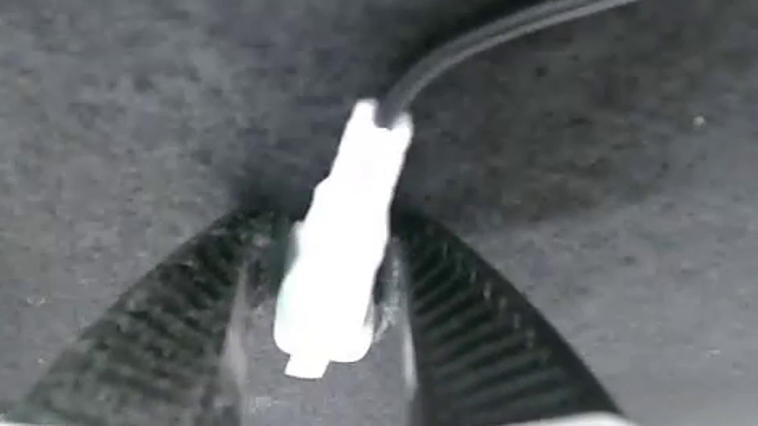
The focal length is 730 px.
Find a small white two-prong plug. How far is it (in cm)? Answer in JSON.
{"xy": [337, 249], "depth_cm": 11.5}
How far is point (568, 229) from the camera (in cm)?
12.8
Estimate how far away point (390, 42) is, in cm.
9.0
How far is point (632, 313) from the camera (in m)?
0.158
